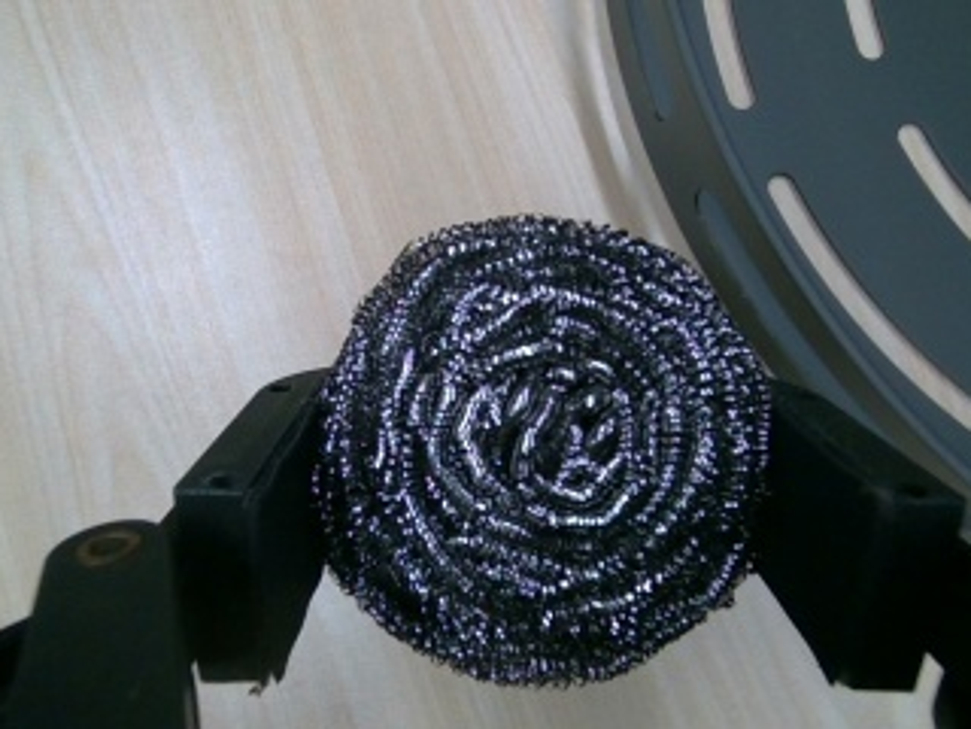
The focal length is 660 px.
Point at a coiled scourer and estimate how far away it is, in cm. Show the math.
Position in the image: (544, 402)
Opposite edges: (507, 680), (572, 223)
Span in pixels = sqrt((572 - 507)^2 + (680 - 223)^2) = 462 px
True span ≈ 5.7 cm
Distance from the camera = focal length * true span / span in pixels = 660 * 5.7 / 462 = 8.1 cm
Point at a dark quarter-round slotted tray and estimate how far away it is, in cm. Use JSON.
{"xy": [875, 135], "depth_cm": 18.5}
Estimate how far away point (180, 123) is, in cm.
18.4
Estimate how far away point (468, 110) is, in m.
0.185
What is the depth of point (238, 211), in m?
0.183
